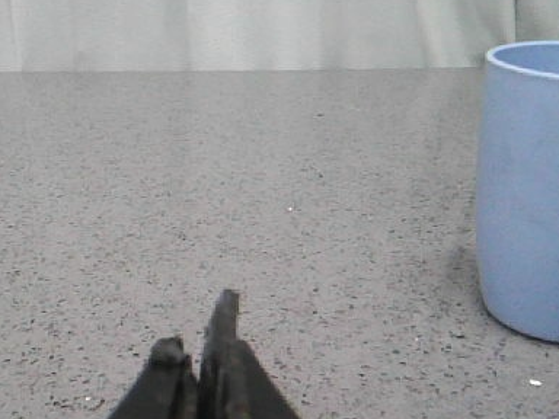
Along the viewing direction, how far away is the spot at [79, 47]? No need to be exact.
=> It's about 74 cm away.
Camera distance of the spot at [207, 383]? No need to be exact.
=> It's 12 cm away.
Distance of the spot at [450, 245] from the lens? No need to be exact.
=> Roughly 37 cm from the viewpoint.
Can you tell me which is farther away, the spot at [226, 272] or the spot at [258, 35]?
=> The spot at [258, 35], by depth.
